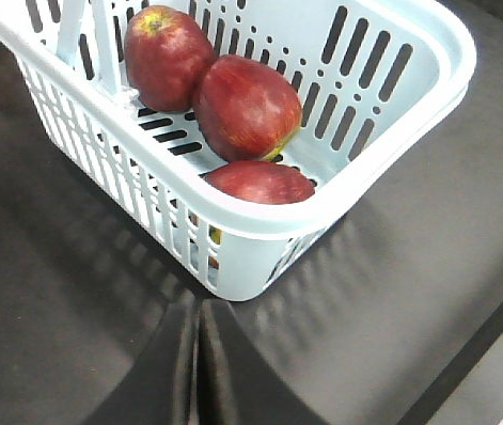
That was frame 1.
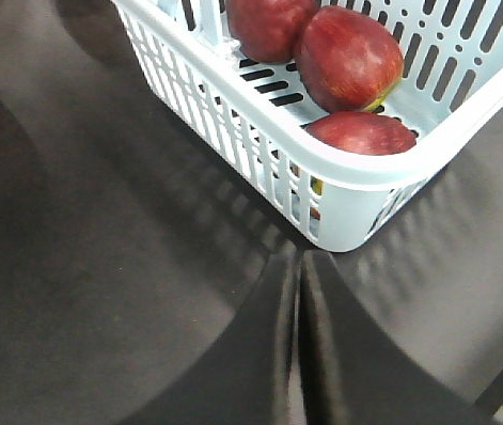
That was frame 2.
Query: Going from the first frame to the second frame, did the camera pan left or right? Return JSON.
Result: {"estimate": "left"}
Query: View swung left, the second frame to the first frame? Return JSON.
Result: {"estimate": "no"}
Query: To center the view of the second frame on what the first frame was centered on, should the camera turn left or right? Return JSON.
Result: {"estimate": "right"}
